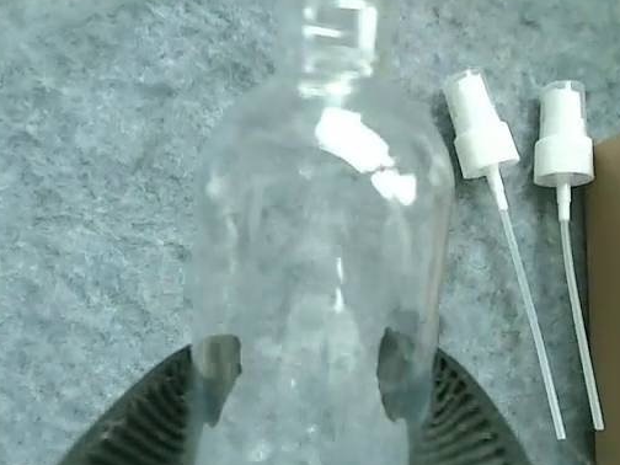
**So how far away from us is pixel (588, 49) in this picture, in inches? No need to be exact. Leave out the unit.**
10

**Distance, pixel (588, 49) to pixel (131, 87), in inches? No need to be exact. Leave out the unit.**
8

**I'd like the distance from the camera to pixel (131, 87). Give it in inches. No need to be exact. Leave out the unit.**
9

**how far away is pixel (25, 51) from the camera in this shot
Give it in inches. No need to be exact. Leave out the unit.**
9

**Say how far pixel (25, 51) is from pixel (49, 277). Give it in inches. No need to be exact. Leave out the unit.**
4

**depth from camera for pixel (70, 86)
Give it in inches. No need to be exact. Leave out the unit.**
9

